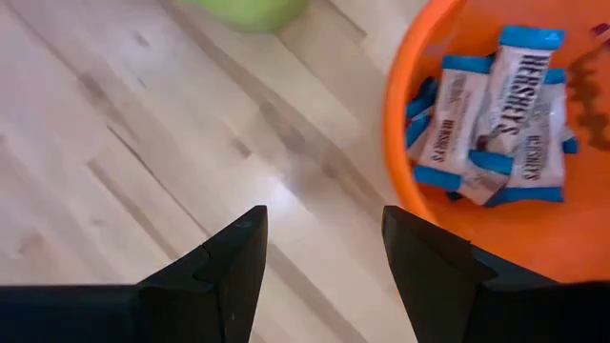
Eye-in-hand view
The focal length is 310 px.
**Determine if the orange bucket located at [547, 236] is positioned left of the end effector.**
No

**Along the tool's pointing axis, how far past the tip is the orange bucket in centimeters? Leave out the unit.**
7.6

**State the up/down offset of the orange bucket from the gripper's pointing line in the gripper's own frame. In centimeters, please.**
down 5.5

